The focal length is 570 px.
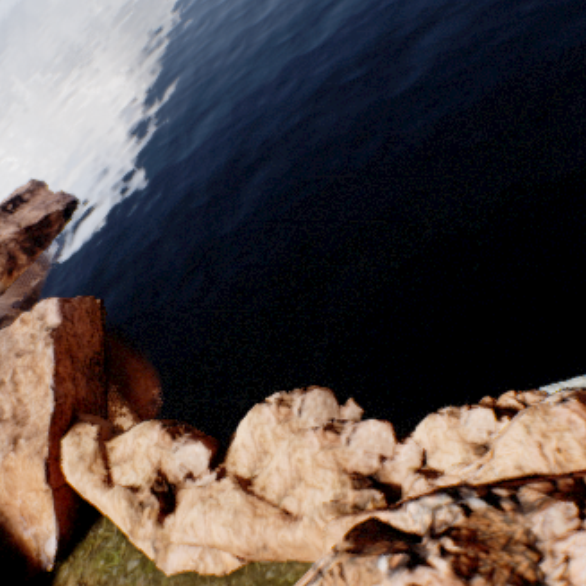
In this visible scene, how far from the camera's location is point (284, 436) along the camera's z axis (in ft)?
115

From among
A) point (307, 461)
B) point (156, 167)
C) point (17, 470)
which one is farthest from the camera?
point (156, 167)

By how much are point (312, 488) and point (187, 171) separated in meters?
47.2

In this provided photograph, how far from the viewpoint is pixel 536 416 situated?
82.5ft

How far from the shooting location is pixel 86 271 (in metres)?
65.4

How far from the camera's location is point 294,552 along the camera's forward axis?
28.3 m

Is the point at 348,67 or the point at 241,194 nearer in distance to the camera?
the point at 241,194

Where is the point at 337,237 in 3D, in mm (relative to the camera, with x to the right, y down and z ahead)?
(3190, -4229, 46171)

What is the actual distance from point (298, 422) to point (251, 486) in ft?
17.1

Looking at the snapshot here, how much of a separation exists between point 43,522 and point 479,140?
41.8 metres

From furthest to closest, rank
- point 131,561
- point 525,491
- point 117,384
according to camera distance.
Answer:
point 117,384, point 131,561, point 525,491

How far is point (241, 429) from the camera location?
1437 inches

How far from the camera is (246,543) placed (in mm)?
28879

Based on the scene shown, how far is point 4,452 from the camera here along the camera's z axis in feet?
135

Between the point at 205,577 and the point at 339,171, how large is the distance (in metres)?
34.8

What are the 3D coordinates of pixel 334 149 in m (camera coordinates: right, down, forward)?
(3.36, -12.95, 54.17)

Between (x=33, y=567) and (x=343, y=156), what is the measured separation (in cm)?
4136

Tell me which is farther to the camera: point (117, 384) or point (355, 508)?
point (117, 384)

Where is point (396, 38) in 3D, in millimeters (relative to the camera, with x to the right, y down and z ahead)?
(9861, -25246, 60709)

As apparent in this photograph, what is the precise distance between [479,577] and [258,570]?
1464 cm

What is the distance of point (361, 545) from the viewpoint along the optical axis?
2141cm

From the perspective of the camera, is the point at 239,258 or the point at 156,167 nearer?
the point at 239,258

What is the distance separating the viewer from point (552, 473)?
2366 centimetres
